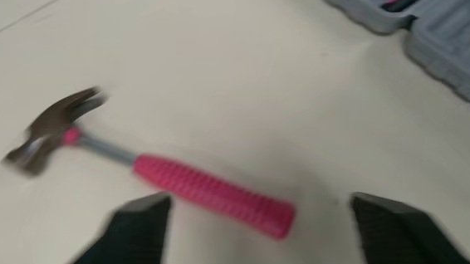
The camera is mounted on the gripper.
The hammer handle near (271,216): how wide?
1.8 centimeters.
how long the hammer handle near (271,216) is?
Options: 10.0 centimeters | 4.6 centimeters | 2.1 centimeters | 1.0 centimeters
10.0 centimeters
What is the depth value of the hammer handle near (271,216)?
Options: 8.5 centimeters | 38.4 centimeters | 18.1 centimeters
18.1 centimeters
